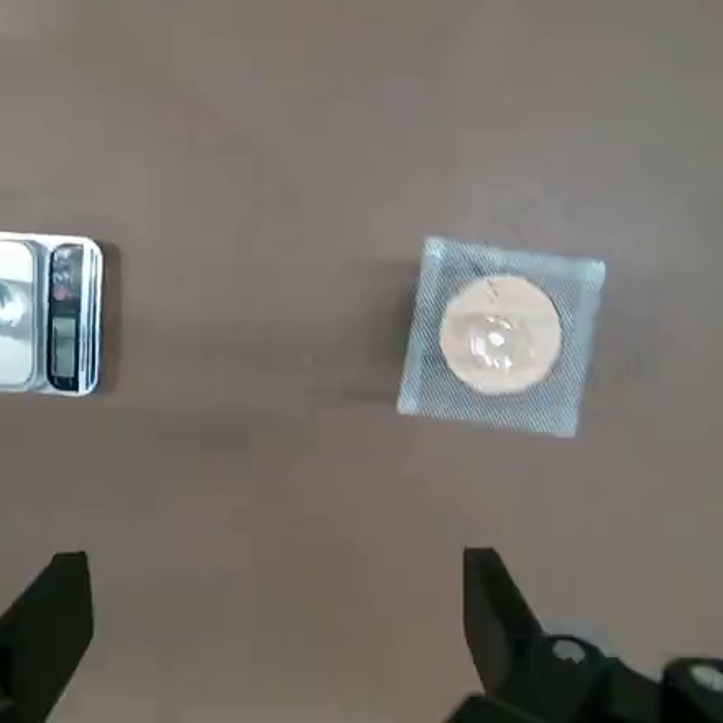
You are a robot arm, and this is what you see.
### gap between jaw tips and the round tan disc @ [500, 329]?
32.2 cm from the fingertips.

